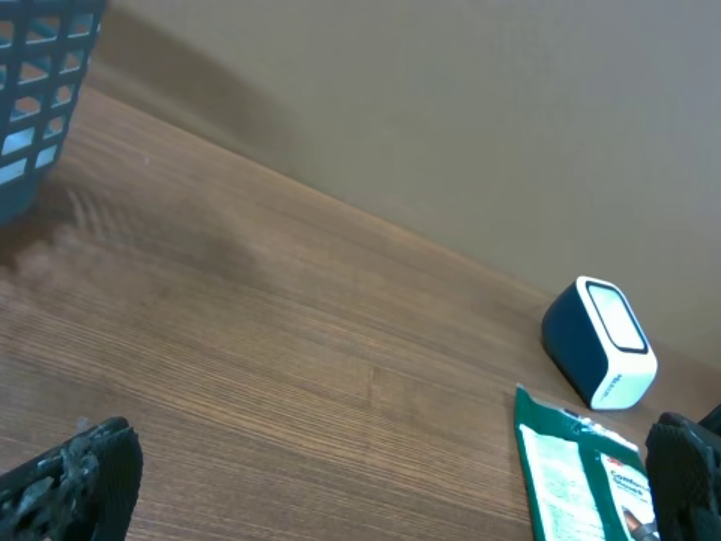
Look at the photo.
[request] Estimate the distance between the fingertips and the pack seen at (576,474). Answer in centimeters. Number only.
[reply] 33.2
